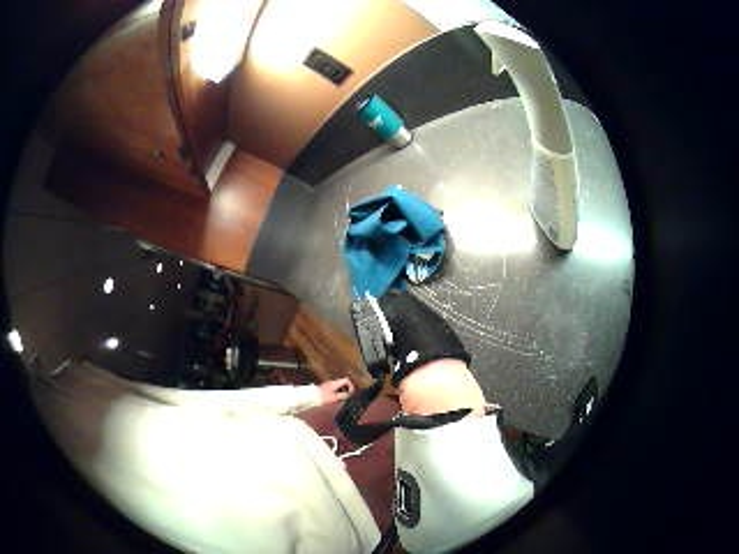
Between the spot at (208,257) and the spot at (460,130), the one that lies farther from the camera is the spot at (208,257).
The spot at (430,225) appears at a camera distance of 305 mm.
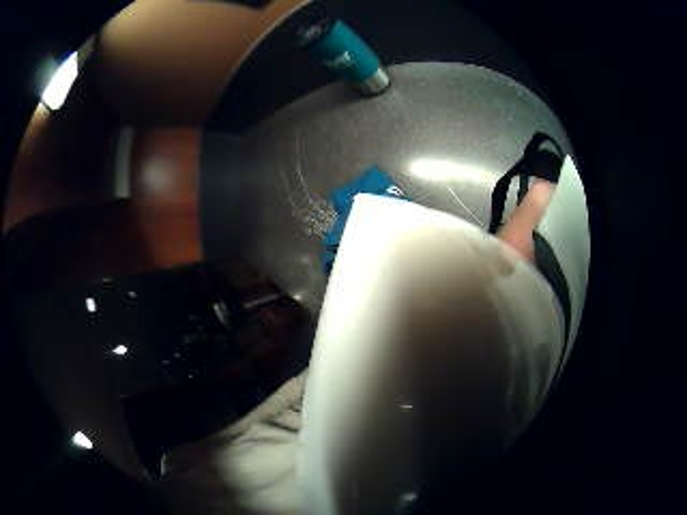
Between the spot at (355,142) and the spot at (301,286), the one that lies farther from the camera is the spot at (301,286).
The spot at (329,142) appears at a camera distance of 363 mm.
